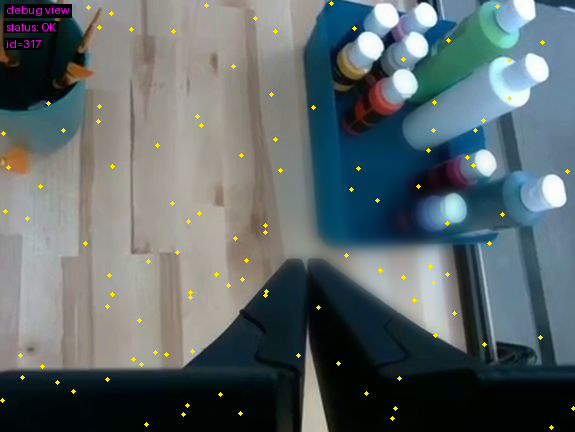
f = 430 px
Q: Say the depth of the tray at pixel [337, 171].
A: 0.400 m
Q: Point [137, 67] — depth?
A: 0.416 m
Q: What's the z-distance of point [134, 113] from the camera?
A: 0.407 m
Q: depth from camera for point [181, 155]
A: 0.416 m
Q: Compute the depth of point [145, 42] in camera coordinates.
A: 0.423 m
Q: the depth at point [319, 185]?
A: 0.447 m
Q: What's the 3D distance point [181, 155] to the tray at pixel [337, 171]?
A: 0.150 m
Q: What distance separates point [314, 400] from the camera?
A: 0.421 m
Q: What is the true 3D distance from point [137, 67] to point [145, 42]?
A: 0.029 m
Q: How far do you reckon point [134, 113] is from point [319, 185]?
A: 0.194 m
